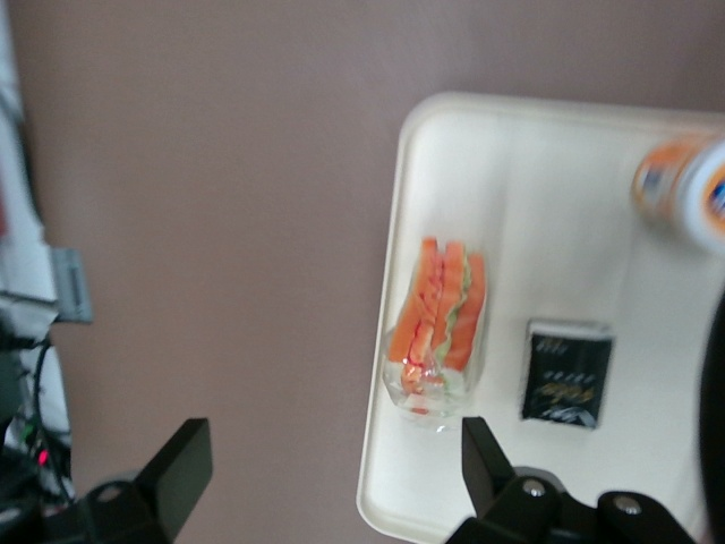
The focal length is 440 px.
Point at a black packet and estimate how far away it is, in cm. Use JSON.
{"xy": [570, 351], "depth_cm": 29.5}
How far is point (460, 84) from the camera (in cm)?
29.1
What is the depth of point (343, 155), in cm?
32.2
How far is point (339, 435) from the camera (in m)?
0.396
